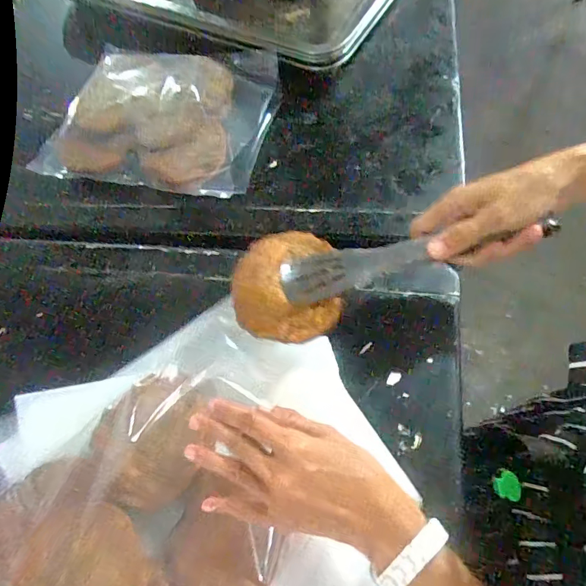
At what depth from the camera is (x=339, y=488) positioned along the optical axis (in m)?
0.299

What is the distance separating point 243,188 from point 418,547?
0.400 metres

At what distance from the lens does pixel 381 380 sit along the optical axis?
16.75 inches

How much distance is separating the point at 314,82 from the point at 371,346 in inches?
13.69

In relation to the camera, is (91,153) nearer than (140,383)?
No

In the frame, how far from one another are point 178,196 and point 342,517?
39.2 cm

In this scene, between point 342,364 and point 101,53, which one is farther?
point 101,53

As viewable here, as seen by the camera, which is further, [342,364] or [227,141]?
[227,141]

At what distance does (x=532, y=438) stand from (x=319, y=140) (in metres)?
0.402

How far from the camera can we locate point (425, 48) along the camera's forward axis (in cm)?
62.6

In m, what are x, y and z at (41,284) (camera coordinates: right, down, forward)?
(-0.287, -0.009, 0.506)

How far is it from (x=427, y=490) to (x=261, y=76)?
512 millimetres

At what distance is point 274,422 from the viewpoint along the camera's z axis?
1.061ft

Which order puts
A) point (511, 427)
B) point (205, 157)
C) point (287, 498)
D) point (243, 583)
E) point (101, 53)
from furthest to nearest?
1. point (101, 53)
2. point (205, 157)
3. point (511, 427)
4. point (243, 583)
5. point (287, 498)

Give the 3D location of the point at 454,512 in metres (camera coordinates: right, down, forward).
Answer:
(0.137, 0.186, 0.377)

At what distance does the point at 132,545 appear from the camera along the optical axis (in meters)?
0.355

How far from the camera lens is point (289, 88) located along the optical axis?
562 mm

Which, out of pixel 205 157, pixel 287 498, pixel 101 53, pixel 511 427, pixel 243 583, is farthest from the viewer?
pixel 101 53

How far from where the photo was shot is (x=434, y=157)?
54.6 centimetres

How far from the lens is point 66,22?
69.0 centimetres

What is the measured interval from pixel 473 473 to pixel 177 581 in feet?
0.859

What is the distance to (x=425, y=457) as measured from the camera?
0.398 meters

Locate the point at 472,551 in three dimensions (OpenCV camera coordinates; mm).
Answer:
(147, 211, 361)
